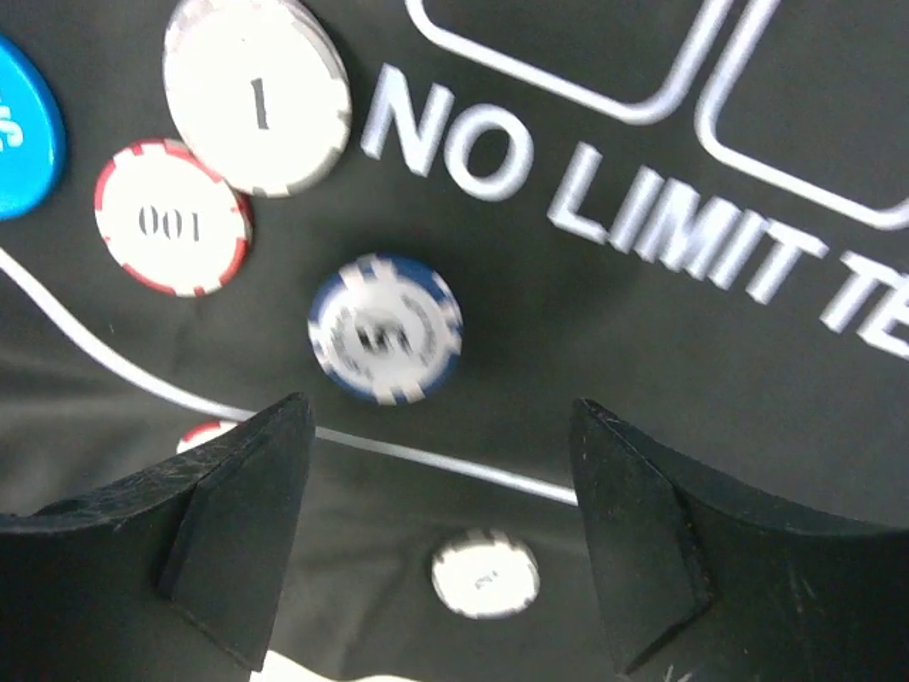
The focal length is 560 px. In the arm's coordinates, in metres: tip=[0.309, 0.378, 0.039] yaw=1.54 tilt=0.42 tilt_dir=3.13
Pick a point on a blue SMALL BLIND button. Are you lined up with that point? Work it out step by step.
Blue SMALL BLIND button: pixel (33, 138)
Going straight down, the gripper lands at: (441, 390)
Offset right in the image ≈ -0.104 m
Offset up in the image ≈ 0.066 m
Image right, in the arm's axes = (cos(yaw), sin(yaw)) = (cos(1.54), sin(1.54)) = (0.031, 1.000)
Image up, in the arm's axes = (-sin(yaw), cos(yaw)) = (-1.000, 0.031)
Move = offset right × image right + offset up × image up = -0.104 × (0.031, 1.000) + 0.066 × (-1.000, 0.031) = (-0.069, -0.102) m
Goal = tip + move = (0.309, 0.378) + (-0.069, -0.102) = (0.240, 0.276) m
Distance to move = √((-0.069)² + (-0.102)²) = 0.123 m
Lined up (within 0.02 m)? 0.123 ≥ 0.02, so no
